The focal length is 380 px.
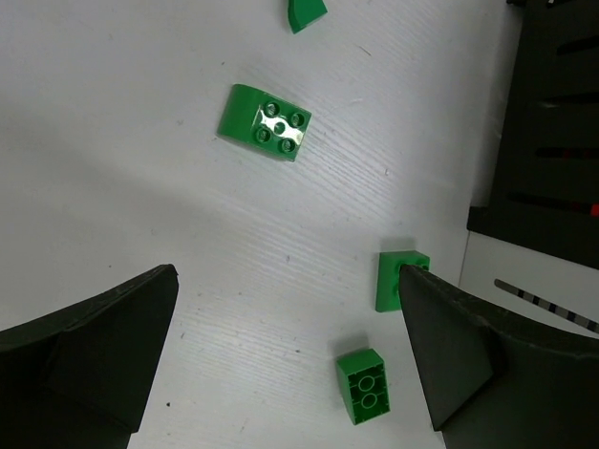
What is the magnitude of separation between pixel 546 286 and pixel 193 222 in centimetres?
22.8

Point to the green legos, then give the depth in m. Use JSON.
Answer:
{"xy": [267, 125], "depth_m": 0.219}

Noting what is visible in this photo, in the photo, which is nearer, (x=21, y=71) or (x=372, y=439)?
(x=21, y=71)

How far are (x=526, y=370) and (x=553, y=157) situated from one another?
0.706ft

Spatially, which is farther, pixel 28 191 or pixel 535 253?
pixel 535 253

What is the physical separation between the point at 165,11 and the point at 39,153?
10.5 centimetres

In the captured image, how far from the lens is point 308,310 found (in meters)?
0.273

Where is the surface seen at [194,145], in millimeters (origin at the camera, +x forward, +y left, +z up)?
(227, 64, 48)

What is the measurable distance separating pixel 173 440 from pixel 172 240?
148mm

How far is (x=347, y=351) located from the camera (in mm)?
290

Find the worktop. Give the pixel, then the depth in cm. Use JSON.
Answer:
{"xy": [106, 169], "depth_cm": 21.5}

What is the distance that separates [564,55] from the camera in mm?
228

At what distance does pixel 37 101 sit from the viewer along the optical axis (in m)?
0.199

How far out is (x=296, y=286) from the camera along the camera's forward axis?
0.266 meters

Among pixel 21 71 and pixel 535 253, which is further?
pixel 535 253

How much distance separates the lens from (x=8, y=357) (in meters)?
0.065

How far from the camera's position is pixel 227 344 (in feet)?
0.852

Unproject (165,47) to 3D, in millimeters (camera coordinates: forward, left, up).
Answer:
(212, 76, 100)

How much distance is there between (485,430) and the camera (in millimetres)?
81
